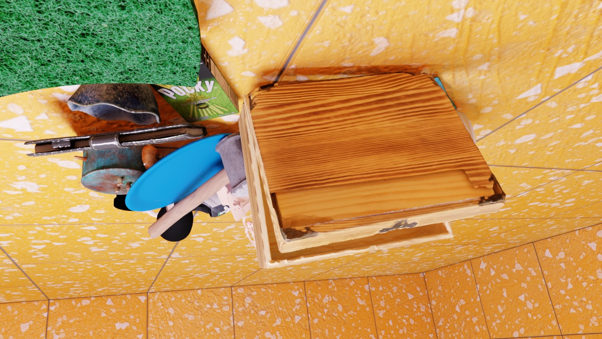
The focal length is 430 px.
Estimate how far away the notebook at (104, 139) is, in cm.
62.3
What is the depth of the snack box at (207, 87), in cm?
57.6
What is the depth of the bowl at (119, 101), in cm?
54.1
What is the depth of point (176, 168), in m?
0.74
